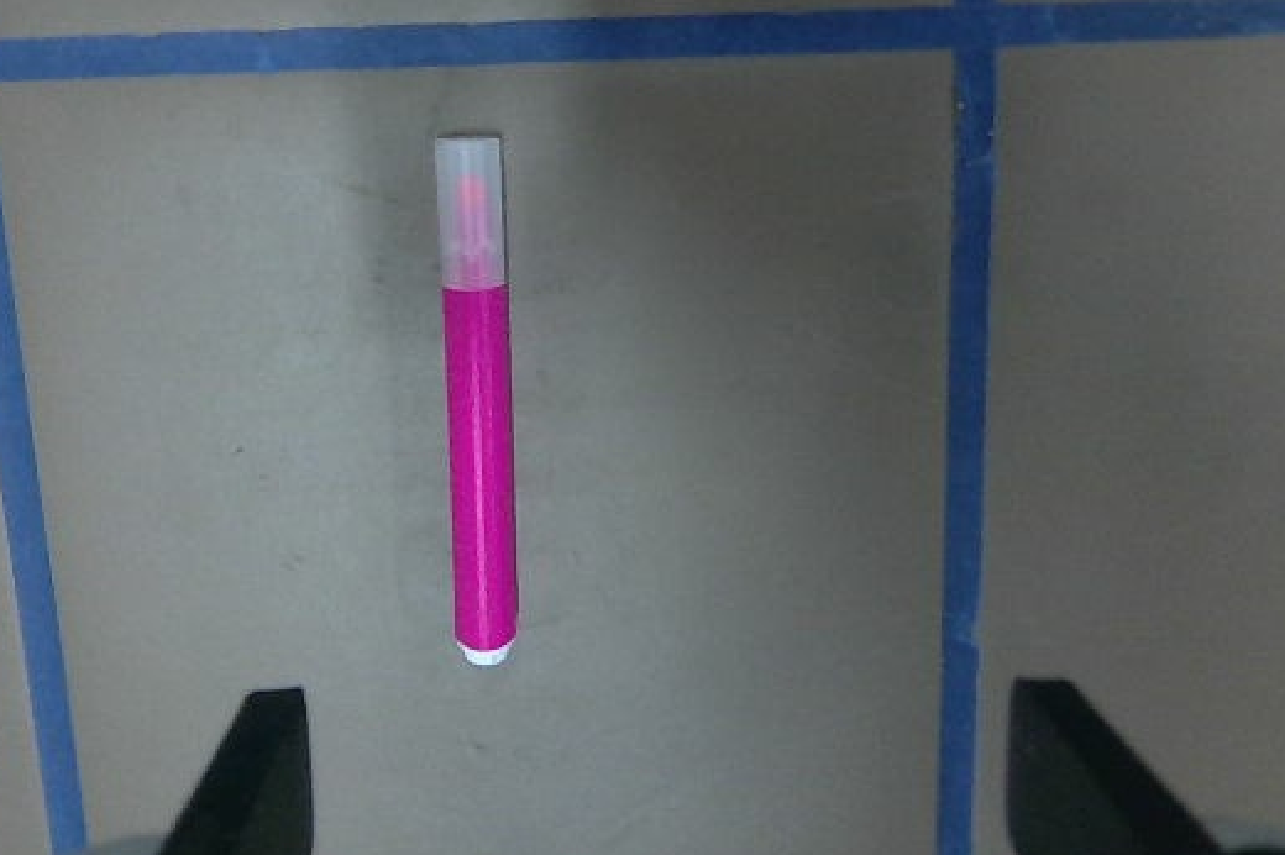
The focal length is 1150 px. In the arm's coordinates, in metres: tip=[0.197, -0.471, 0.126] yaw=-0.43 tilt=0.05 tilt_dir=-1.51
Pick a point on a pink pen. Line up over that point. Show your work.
Pink pen: pixel (465, 159)
Where the gripper would land: (602, 440)
Error right in the image ~ -0.032 m
Error up in the image ~ 0.072 m
Image right, in the arm's axes = (cos(yaw), sin(yaw)) = (cos(-0.43), sin(-0.43)) = (0.909, -0.417)
Image up, in the arm's axes = (-sin(yaw), cos(yaw)) = (0.417, 0.909)
Move = error right * image right + error up * image up = -0.032 * (0.909, -0.417) + 0.072 * (0.417, 0.909) = (0.001, 0.079) m
Goal = tip + move = (0.197, -0.471) + (0.001, 0.079) = (0.198, -0.392) m
Distance to move = sqrt(0.001**2 + 0.079**2) = 0.079 m
Lined up already (within 0.02 m)? 0.079 >= 0.02, so no
